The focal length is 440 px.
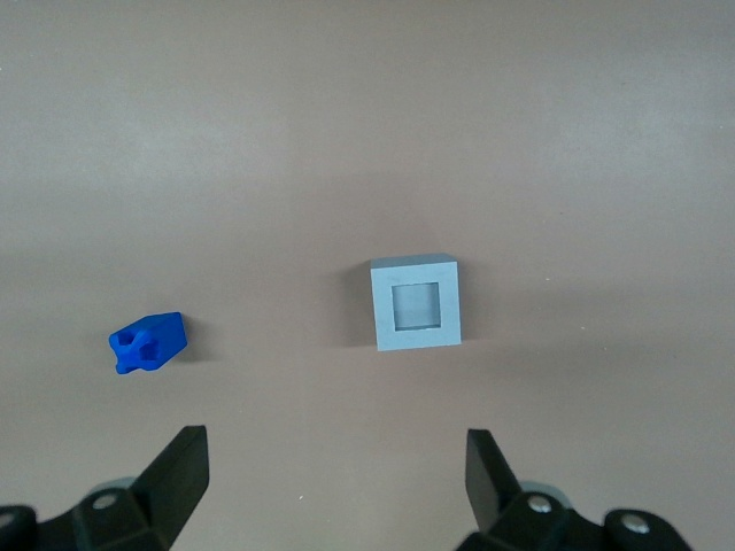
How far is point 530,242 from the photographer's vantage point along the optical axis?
0.54m

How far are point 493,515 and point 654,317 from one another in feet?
1.82

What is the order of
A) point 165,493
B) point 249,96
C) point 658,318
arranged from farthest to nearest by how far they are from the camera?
point 658,318, point 249,96, point 165,493

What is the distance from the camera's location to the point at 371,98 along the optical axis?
1.668ft

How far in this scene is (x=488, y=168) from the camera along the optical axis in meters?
0.52

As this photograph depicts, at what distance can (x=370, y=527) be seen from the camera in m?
0.60

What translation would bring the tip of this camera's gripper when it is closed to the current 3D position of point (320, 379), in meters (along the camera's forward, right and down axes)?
(0.410, -0.056, 0.078)

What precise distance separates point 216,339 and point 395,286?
24.7 cm

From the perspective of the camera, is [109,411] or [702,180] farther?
[109,411]

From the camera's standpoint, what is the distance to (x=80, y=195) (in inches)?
20.60

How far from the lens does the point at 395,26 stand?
0.50 metres

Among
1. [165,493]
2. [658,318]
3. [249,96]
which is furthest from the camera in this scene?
[658,318]

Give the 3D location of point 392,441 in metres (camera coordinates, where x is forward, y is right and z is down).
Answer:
(0.580, 0.025, 0.217)

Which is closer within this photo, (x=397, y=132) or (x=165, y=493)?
(x=165, y=493)

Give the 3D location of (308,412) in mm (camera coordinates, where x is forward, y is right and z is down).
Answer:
(572, -83, 177)

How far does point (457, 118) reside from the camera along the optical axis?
513mm

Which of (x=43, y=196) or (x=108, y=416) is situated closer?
(x=43, y=196)

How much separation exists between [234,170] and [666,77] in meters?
0.52

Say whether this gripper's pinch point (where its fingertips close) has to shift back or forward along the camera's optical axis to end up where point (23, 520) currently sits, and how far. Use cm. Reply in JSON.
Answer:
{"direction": "back", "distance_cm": 4.7}

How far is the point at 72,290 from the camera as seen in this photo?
0.54 meters

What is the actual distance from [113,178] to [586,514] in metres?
0.75

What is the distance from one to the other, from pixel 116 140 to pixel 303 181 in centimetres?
22.3

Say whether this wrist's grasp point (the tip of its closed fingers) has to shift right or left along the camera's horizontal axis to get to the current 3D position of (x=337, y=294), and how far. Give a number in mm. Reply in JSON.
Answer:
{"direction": "left", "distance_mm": 34}

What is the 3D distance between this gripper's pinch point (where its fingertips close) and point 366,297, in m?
0.39

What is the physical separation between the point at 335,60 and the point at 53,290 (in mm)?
443

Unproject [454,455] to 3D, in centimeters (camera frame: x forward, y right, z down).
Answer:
(58.4, 10.8, 23.7)

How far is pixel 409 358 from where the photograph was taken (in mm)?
561
